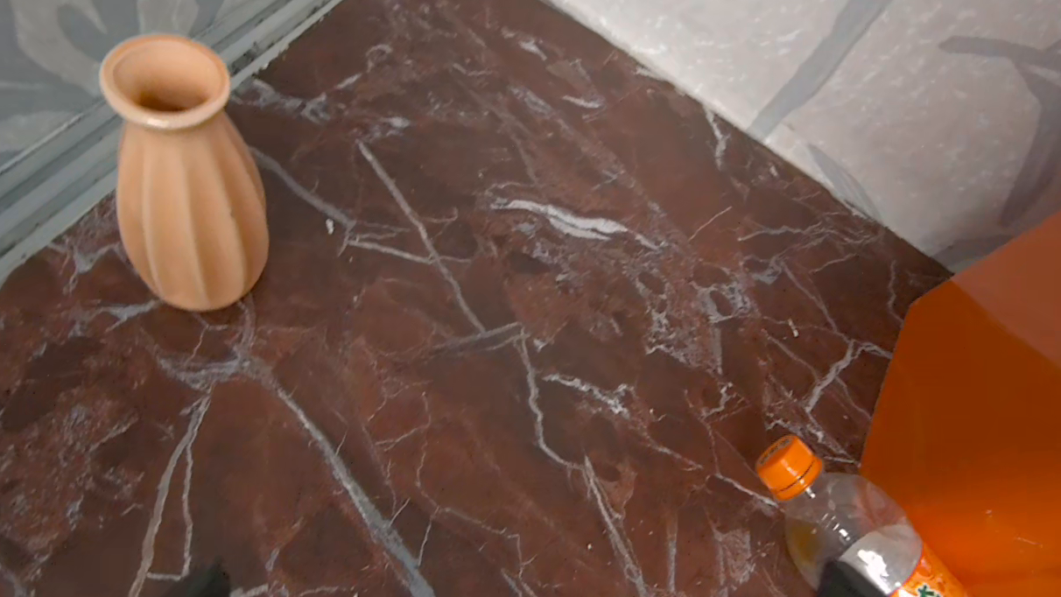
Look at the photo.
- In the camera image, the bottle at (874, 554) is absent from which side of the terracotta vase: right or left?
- Left
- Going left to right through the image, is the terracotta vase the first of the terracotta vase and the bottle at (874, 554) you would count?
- Yes
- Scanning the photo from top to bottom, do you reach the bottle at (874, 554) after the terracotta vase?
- Yes
